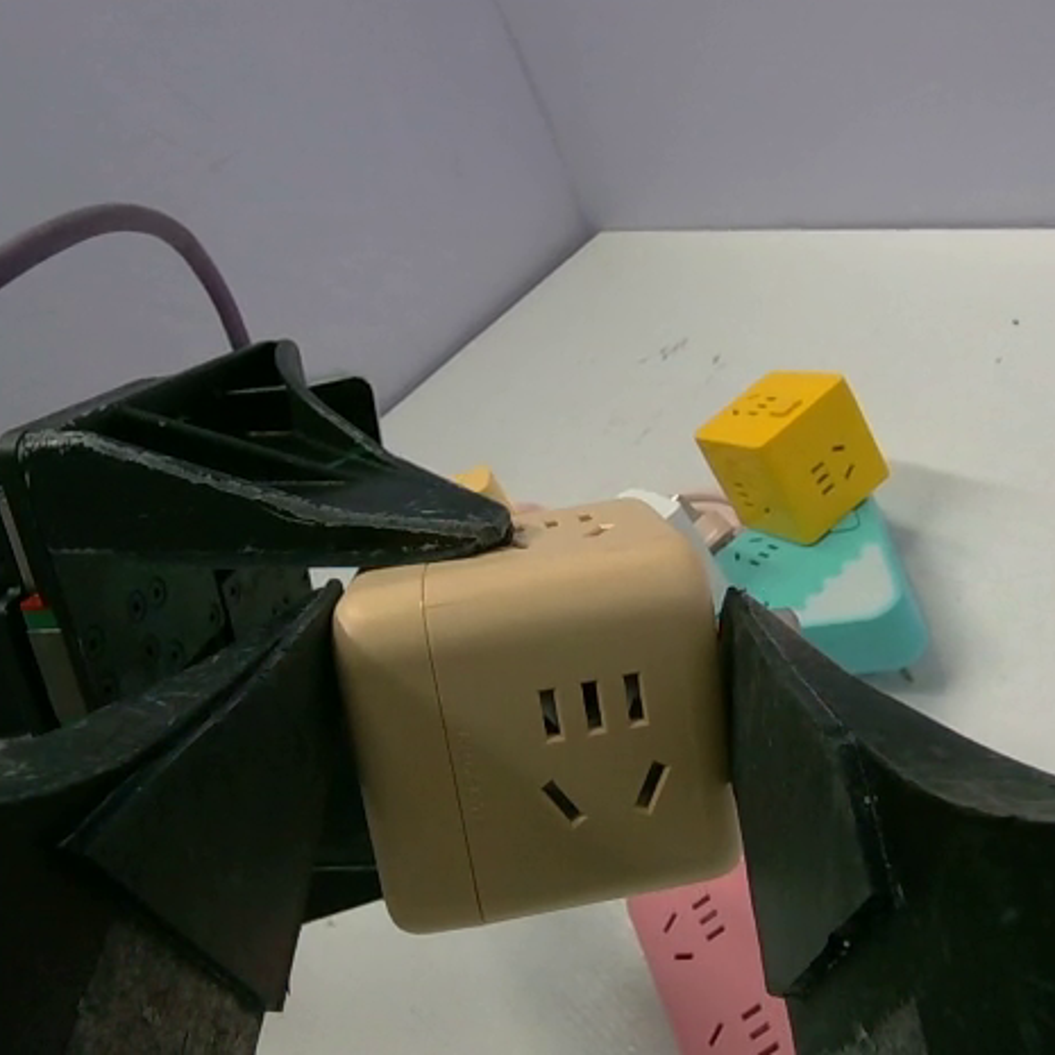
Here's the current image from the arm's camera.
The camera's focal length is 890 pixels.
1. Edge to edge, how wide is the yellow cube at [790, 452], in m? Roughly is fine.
0.08 metres
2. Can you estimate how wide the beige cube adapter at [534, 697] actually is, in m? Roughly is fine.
Approximately 0.05 metres.
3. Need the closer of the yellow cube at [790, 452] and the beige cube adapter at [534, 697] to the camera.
The beige cube adapter, I think.
